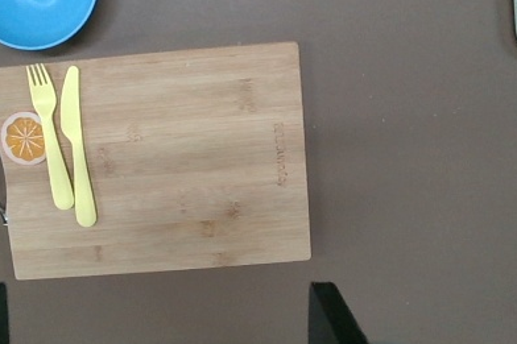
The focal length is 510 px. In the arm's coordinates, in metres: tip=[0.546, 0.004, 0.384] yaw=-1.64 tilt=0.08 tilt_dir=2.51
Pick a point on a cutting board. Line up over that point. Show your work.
Cutting board: pixel (194, 133)
Where the gripper would land: (196, 104)
Gap right in the picture ≈ -0.003 m
Gap up in the picture ≈ -0.031 m
Picture right, in the arm's axes = (cos(yaw), sin(yaw)) = (cos(-1.64), sin(-1.64)) = (-0.069, -0.998)
Picture up, in the arm's axes = (-sin(yaw), cos(yaw)) = (0.998, -0.069)
Move = gap right × picture right + gap up × picture up = -0.003 × (-0.069, -0.998) + (-0.031) × (0.998, -0.069) = (-0.031, 0.005) m
New position = tip + move = (0.546, 0.004) + (-0.031, 0.005) = (0.515, 0.009) m
Length of the move = √((-0.031)² + 0.005²) = 0.031 m
Lined up to begin with (within 0.02 m)? 0.031 ≥ 0.02, so no
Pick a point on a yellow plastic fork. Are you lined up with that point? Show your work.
Yellow plastic fork: pixel (42, 88)
Where the gripper would land: (196, 104)
Gap right in the picture ≈ -0.161 m
Gap up in the picture ≈ 0.020 m
Picture right, in the arm's axes = (cos(yaw), sin(yaw)) = (cos(-1.64), sin(-1.64)) = (-0.069, -0.998)
Picture up, in the arm's axes = (-sin(yaw), cos(yaw)) = (0.998, -0.069)
Move = gap right × picture right + gap up × picture up = -0.161 × (-0.069, -0.998) + 0.020 × (0.998, -0.069) = (0.031, 0.159) m
New position = tip + move = (0.546, 0.004) + (0.031, 0.159) = (0.577, 0.163) m
Length of the move = √(0.031² + 0.159²) = 0.162 m
Lined up (within 0.02 m)? 0.162 ≥ 0.02, so no
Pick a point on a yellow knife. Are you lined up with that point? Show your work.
Yellow knife: pixel (71, 107)
Where the gripper would land: (196, 104)
Gap right in the picture ≈ -0.131 m
Gap up in the picture ≈ 0.000 m
Picture right, in the arm's axes = (cos(yaw), sin(yaw)) = (cos(-1.64), sin(-1.64)) = (-0.069, -0.998)
Picture up, in the arm's axes = (-sin(yaw), cos(yaw)) = (0.998, -0.069)
Move = gap right × picture right + gap up × picture up = -0.131 × (-0.069, -0.998) + 0.000 × (0.998, -0.069) = (0.009, 0.131) m
New position = tip + move = (0.546, 0.004) + (0.009, 0.131) = (0.555, 0.135) m
Length of the move = √(0.009² + 0.131²) = 0.131 m
Lined up (within 0.02 m)? 0.131 ≥ 0.02, so no
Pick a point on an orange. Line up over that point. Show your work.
Orange: pixel (21, 135)
Where the gripper would land: (196, 104)
Gap right in the picture ≈ -0.187 m
Gap up in the picture ≈ -0.029 m
Picture right, in the arm's axes = (cos(yaw), sin(yaw)) = (cos(-1.64), sin(-1.64)) = (-0.069, -0.998)
Picture up, in the arm's axes = (-sin(yaw), cos(yaw)) = (0.998, -0.069)
Move = gap right × picture right + gap up × picture up = -0.187 × (-0.069, -0.998) + (-0.029) × (0.998, -0.069) = (-0.016, 0.189) m
New position = tip + move = (0.546, 0.004) + (-0.016, 0.189) = (0.530, 0.193) m
Length of the move = √((-0.016)² + 0.189²) = 0.190 m
Lined up to begin with (within 0.02 m)? 0.190 ≥ 0.02, so no
